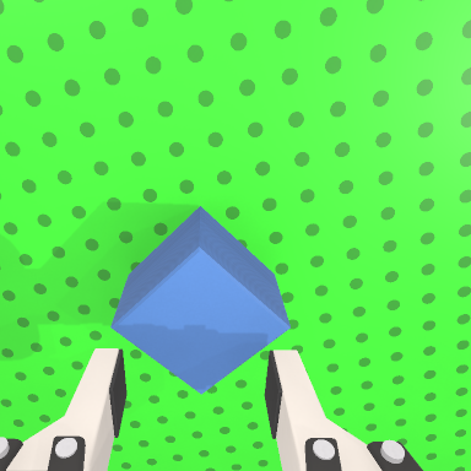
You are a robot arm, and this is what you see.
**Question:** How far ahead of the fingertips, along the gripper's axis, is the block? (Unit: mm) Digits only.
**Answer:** 8

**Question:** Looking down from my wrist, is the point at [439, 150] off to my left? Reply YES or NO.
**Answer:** NO.

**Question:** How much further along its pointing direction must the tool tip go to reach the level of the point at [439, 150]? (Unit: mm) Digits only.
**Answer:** 43

